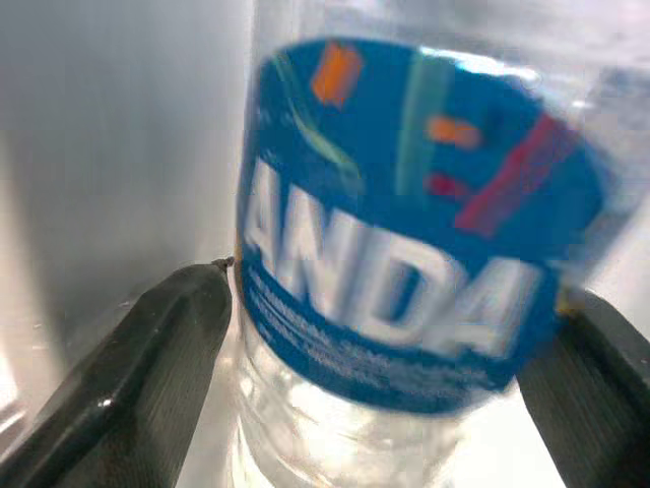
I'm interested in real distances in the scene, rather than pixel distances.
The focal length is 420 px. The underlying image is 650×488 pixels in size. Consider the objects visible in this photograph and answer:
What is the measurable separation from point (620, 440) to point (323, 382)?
47 mm

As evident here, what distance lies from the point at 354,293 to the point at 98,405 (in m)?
0.039

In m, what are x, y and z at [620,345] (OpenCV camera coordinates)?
(0.046, 0.016, 0.065)

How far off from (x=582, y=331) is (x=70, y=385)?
0.263ft

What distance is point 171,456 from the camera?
7.1cm

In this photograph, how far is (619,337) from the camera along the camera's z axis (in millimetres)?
66

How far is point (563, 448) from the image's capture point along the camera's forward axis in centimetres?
7.5

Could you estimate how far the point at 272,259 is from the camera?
0.071 m

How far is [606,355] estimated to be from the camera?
0.065 m

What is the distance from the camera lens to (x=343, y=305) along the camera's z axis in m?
0.066

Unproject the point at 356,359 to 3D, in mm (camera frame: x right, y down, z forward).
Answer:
(5, 19, 69)

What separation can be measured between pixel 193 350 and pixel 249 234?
2.3 centimetres

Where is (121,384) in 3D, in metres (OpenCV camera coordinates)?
(-0.028, 0.019, 0.057)

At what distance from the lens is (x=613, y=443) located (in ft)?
0.212

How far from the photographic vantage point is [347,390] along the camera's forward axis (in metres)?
0.072

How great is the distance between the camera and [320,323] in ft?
0.226
